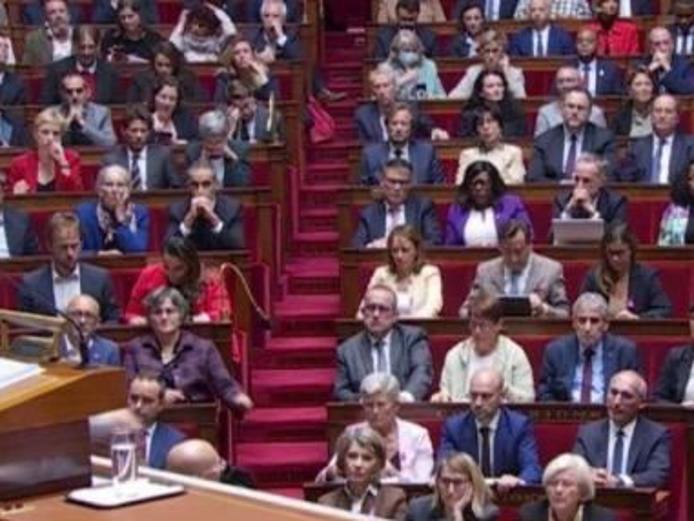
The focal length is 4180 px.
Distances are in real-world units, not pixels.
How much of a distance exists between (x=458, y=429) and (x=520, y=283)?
4.95ft

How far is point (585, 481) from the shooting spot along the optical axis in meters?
8.60

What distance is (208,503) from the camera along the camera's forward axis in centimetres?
414

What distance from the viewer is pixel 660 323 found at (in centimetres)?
1054

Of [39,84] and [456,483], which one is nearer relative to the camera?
[456,483]

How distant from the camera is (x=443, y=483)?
28.6ft

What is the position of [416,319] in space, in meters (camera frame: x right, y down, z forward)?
(0.18, 0.15, 10.77)

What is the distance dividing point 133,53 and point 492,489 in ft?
20.8

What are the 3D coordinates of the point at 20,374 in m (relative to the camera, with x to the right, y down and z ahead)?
(-0.33, 0.12, 4.28)

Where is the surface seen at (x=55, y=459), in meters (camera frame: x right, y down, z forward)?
(-0.30, 0.20, 4.27)

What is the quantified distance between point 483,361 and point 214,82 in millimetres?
4597

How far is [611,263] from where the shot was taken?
11.1 meters

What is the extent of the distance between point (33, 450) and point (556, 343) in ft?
20.4

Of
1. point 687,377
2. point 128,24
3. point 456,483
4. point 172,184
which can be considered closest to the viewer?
point 456,483

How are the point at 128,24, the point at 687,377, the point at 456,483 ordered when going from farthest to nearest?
the point at 128,24 → the point at 687,377 → the point at 456,483

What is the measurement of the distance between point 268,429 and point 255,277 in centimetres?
74

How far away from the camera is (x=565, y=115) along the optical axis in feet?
42.4

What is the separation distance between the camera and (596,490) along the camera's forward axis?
895 centimetres

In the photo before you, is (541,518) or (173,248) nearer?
(541,518)

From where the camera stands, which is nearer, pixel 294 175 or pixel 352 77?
pixel 294 175

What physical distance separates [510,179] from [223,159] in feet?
2.95

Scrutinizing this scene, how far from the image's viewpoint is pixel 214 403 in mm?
9926

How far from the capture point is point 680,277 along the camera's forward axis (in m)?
11.3
